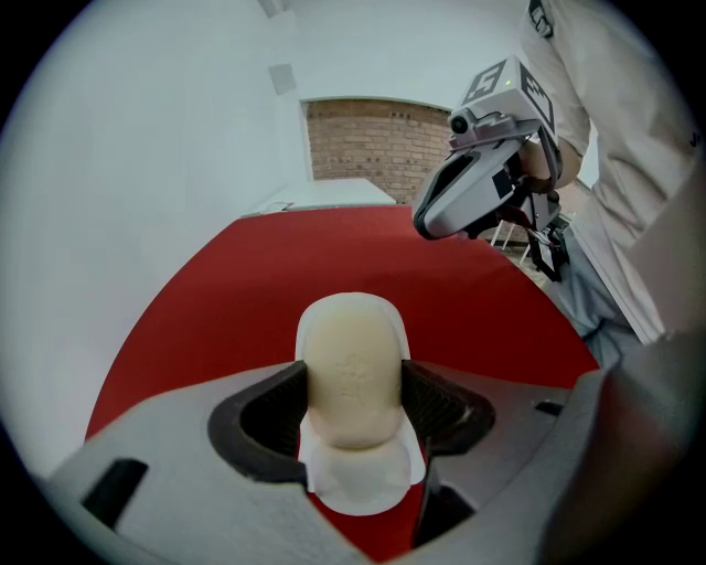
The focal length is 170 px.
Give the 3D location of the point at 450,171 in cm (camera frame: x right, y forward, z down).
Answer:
(9.4, 13.0, -10.8)

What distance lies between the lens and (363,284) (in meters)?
0.258

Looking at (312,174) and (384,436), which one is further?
(312,174)

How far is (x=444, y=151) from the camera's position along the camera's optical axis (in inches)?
49.93

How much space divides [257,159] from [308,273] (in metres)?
0.820

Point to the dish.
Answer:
(363, 496)

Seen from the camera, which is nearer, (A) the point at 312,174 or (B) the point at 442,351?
(B) the point at 442,351

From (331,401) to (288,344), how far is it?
0.398 feet

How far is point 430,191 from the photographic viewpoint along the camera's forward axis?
0.393 feet

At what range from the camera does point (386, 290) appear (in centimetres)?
24.5

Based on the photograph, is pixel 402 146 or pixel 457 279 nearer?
pixel 457 279

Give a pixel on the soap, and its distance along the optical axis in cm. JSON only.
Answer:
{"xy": [351, 375], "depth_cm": 7.7}

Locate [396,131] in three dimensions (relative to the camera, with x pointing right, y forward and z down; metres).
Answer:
(0.381, 1.149, -1.338)

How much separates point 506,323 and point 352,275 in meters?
0.251

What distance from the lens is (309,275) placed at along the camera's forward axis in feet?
0.906

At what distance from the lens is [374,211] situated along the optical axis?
1.762 ft

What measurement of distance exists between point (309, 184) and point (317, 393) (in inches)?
48.58

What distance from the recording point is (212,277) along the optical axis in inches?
10.80

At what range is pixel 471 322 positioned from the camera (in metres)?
0.194
